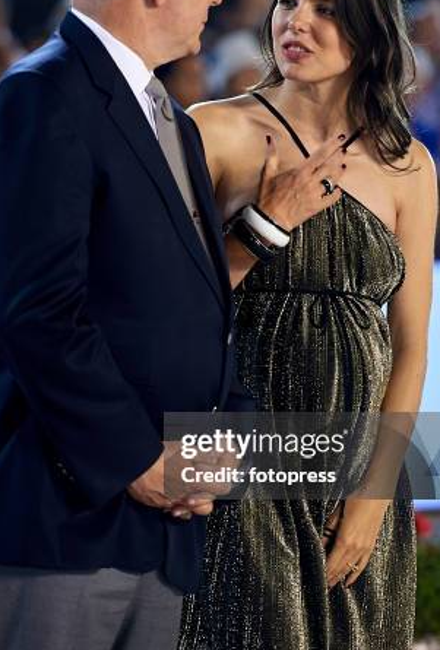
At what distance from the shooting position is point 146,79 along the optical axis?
3.97 meters

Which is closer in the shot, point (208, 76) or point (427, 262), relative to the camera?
point (427, 262)

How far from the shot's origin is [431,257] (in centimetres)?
497

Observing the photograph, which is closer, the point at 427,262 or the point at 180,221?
the point at 180,221

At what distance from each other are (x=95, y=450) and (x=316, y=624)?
107 cm

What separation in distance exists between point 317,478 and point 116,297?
3.18 feet

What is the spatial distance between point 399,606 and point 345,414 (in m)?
0.36

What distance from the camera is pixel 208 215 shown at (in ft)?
13.4

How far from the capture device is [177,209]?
3.88 metres

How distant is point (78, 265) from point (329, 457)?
1139 mm

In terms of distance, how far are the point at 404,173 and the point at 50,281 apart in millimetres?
1428

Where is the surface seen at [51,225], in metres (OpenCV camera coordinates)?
(-0.20, -0.12, 3.58)

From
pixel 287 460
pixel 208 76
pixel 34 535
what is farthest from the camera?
pixel 208 76

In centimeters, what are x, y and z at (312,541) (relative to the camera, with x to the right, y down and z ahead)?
(14, 34, 463)

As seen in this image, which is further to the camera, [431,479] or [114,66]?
[431,479]

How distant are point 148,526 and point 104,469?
0.19m

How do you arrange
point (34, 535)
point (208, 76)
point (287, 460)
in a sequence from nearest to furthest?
point (34, 535) < point (287, 460) < point (208, 76)

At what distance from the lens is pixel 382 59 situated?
4.80 metres

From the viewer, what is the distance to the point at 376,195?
15.8ft

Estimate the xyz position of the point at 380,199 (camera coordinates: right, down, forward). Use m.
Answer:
(0.26, -0.21, 4.83)

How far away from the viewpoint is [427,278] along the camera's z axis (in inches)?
194

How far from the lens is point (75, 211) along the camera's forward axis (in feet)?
11.9

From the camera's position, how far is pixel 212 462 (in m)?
3.91
